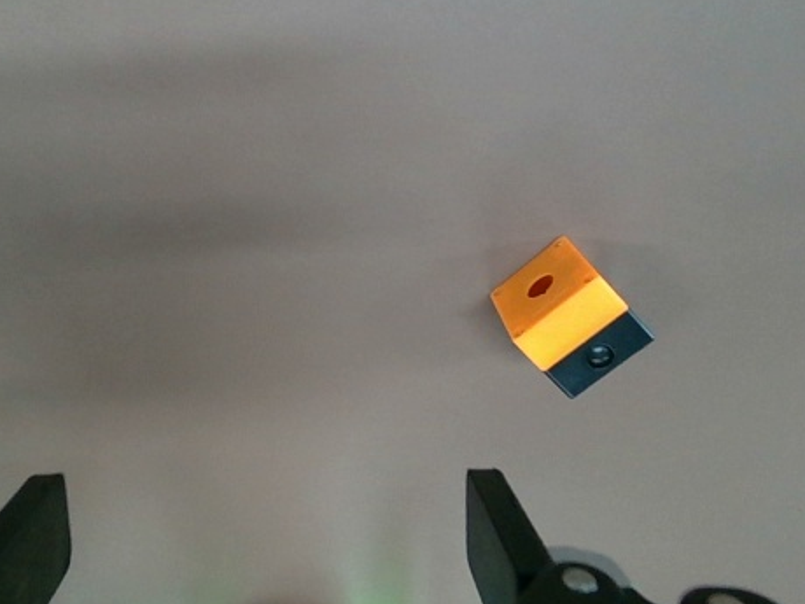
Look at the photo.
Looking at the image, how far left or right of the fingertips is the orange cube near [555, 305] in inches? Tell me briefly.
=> Estimate: 6.8 inches right.
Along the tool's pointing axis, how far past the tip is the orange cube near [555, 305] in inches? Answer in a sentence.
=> That'd be 10.8 inches.
